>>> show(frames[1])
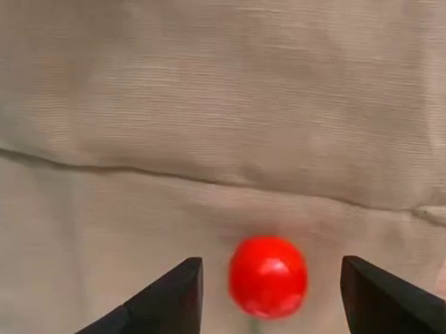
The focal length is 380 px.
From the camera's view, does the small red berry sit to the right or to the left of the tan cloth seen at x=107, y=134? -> right
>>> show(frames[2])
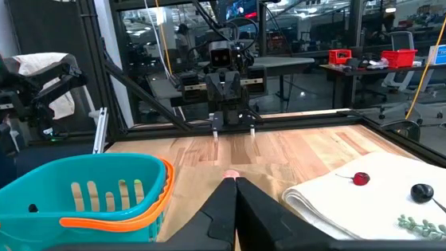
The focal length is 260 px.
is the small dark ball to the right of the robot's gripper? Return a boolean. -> True
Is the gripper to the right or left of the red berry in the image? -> left
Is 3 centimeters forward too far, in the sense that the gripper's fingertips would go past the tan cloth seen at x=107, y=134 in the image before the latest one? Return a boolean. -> True
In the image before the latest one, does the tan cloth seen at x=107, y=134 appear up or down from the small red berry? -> up
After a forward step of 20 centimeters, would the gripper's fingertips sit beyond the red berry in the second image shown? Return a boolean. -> False
